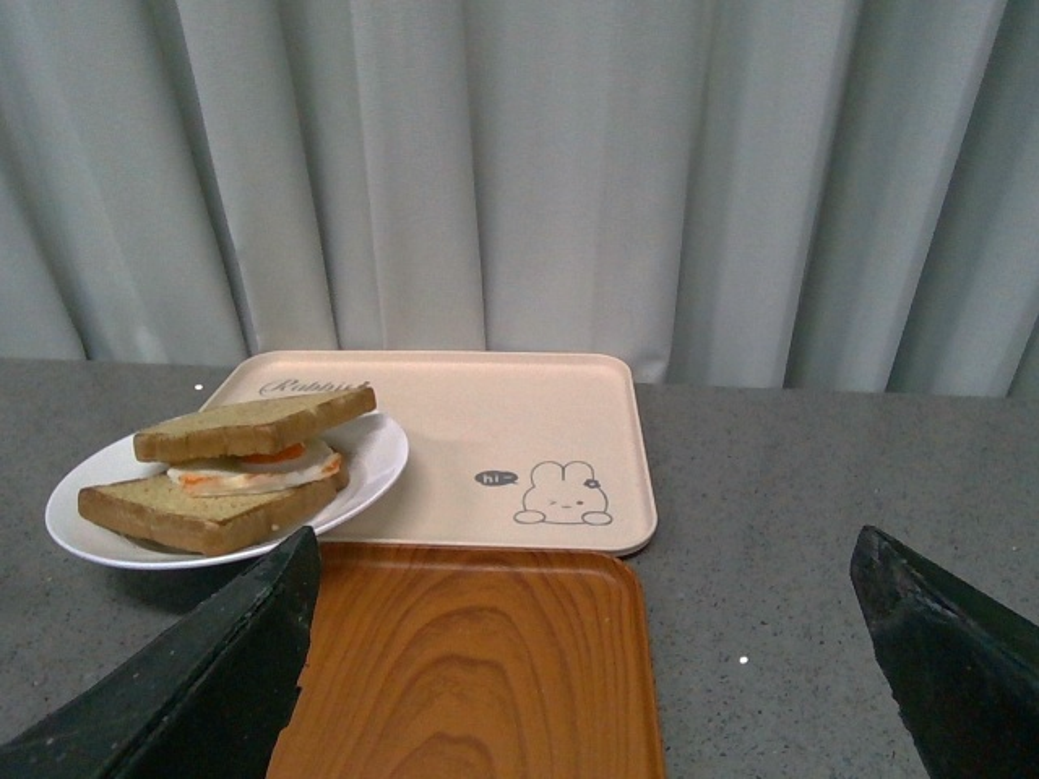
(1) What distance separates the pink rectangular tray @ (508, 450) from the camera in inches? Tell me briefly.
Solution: 20.6 in or so.
